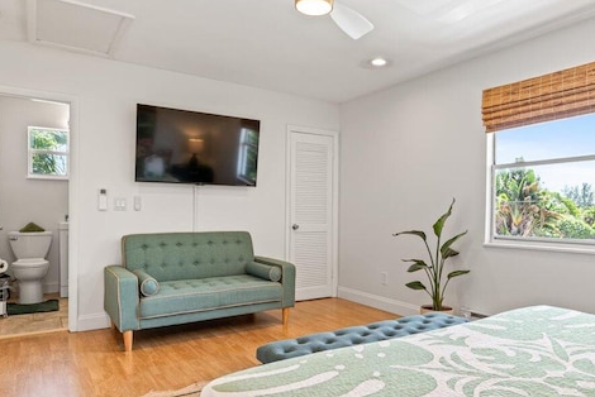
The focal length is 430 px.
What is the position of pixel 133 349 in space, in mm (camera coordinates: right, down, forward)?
(-1281, 1188, 3421)

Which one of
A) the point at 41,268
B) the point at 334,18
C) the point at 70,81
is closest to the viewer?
the point at 334,18

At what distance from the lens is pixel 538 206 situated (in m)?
3.42

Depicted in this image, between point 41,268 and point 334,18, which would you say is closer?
point 334,18

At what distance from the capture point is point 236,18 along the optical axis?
317 centimetres

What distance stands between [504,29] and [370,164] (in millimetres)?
2134

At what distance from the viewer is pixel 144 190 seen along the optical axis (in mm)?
4270

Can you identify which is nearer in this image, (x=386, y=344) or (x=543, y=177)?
(x=386, y=344)

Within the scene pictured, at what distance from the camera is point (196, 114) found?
14.3ft

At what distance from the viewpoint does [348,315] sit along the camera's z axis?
4.52m

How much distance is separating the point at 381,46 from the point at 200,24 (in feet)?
4.76

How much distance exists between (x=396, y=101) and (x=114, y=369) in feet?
11.9

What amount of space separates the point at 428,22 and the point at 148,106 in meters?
2.57

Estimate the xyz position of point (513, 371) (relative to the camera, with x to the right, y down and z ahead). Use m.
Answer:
(0.68, 0.55, 1.32)

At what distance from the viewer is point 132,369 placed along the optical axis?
2991mm

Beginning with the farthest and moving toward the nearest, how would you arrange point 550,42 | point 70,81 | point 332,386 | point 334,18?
point 70,81, point 550,42, point 334,18, point 332,386

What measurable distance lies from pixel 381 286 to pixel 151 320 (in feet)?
8.21

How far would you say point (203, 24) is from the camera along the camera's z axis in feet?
10.8

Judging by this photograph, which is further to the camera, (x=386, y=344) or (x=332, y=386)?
(x=386, y=344)

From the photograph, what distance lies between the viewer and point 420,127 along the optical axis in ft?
14.3

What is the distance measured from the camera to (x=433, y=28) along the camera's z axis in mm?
3223

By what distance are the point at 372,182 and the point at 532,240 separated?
6.38 ft

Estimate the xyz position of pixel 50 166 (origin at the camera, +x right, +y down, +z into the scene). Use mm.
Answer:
(-3177, -411, 5729)
